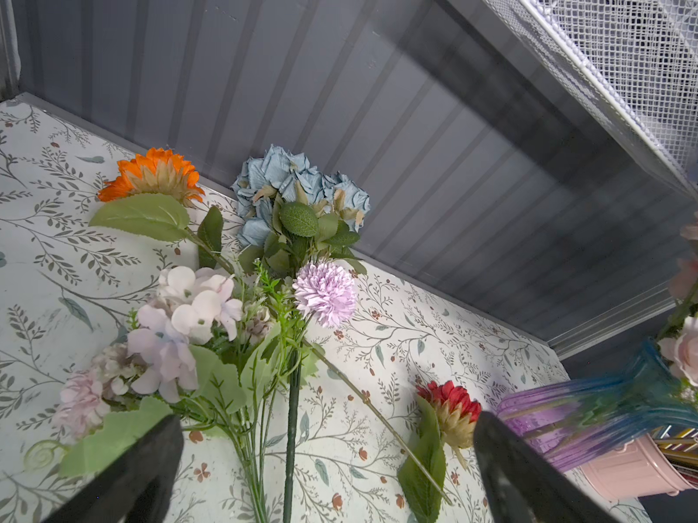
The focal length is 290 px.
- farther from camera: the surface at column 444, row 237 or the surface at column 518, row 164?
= surface at column 444, row 237
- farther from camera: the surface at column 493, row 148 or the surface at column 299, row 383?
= surface at column 493, row 148
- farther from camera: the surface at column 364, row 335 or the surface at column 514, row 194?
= surface at column 514, row 194
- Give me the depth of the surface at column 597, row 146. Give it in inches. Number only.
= 18.6
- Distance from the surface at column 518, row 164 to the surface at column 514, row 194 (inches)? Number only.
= 2.1
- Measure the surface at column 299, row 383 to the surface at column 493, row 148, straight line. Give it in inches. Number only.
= 16.6
